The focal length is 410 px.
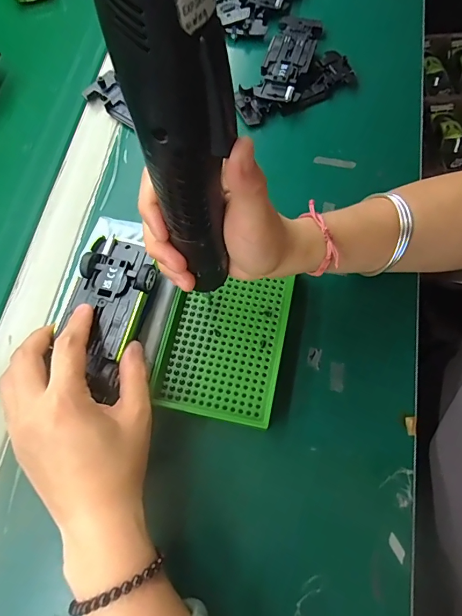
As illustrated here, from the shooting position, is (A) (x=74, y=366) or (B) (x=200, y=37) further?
(A) (x=74, y=366)

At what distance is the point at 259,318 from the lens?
32.9 cm

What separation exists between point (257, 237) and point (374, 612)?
254mm

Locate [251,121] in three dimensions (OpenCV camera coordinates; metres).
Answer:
(0.021, -0.188, 0.407)

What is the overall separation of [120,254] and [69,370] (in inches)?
4.03

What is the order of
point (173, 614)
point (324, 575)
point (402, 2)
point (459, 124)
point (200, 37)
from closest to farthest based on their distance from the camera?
point (200, 37) → point (173, 614) → point (324, 575) → point (402, 2) → point (459, 124)

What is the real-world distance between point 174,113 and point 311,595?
0.300 metres

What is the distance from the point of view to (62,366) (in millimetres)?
246

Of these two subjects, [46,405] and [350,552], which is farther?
[350,552]

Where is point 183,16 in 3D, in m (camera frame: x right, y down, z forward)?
(-0.015, -0.090, 0.125)

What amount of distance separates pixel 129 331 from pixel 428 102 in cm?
63.7

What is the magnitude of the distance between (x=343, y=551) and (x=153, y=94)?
29.8 cm

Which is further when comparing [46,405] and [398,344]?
[398,344]

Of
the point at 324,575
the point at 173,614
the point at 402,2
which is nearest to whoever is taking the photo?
the point at 173,614

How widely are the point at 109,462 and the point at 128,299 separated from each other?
0.111 meters

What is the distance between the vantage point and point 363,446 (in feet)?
0.995

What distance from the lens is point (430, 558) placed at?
0.334 m

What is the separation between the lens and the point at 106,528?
0.231 meters

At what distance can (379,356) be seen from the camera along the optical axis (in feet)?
1.059

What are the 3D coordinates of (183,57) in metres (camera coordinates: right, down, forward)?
(-0.016, -0.085, 0.137)

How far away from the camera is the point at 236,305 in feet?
1.092

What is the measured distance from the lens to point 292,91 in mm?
395

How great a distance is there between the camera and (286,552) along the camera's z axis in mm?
286
